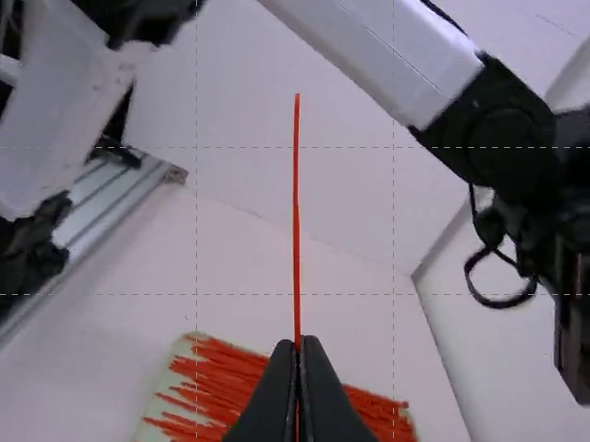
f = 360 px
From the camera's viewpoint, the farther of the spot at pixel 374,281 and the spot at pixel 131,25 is the spot at pixel 374,281.
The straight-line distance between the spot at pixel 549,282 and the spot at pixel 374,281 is 67.1 cm.
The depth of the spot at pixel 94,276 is 51.9 cm.
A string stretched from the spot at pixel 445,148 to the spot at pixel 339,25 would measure 9.2 cm.
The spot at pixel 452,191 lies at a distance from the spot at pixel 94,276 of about 74.0 cm.
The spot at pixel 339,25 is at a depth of 19.9 cm.
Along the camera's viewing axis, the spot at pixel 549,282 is 19.0 cm out.
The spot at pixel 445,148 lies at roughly 20.8 cm from the camera.
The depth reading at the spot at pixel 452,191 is 83.3 cm.
